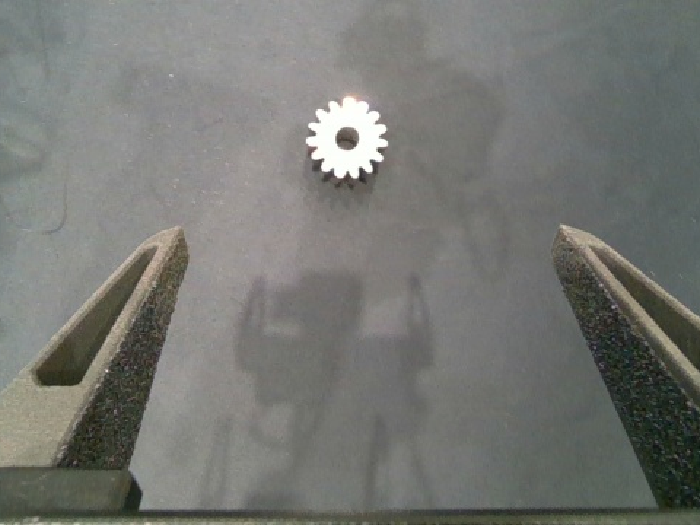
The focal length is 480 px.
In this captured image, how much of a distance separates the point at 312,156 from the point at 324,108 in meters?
0.050

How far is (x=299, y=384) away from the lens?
0.319 m

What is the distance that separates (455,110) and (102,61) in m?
0.244

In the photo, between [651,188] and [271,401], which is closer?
[271,401]

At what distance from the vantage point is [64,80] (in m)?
0.310

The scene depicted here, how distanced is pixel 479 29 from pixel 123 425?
34.0 cm

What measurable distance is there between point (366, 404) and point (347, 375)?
2.4 centimetres

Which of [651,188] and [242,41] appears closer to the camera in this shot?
[242,41]

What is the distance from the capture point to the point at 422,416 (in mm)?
326

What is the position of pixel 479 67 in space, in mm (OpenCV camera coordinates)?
(89, -135, 332)

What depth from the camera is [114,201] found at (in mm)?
311

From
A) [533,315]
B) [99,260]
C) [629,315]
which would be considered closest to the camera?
[629,315]

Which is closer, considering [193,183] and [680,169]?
[193,183]

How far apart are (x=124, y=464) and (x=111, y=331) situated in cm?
2.6

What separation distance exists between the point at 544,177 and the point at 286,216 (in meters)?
0.181

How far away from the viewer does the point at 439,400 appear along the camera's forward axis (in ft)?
1.072

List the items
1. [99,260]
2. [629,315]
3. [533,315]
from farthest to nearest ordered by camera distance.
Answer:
[533,315] > [99,260] > [629,315]

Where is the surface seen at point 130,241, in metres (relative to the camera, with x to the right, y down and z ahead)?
(-0.148, -0.014, 0.312)

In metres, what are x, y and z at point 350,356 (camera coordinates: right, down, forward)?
(0.000, 0.064, 0.322)

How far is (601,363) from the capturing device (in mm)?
107

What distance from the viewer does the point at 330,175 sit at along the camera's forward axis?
31.4 cm

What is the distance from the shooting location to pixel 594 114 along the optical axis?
0.338m

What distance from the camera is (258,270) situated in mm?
318
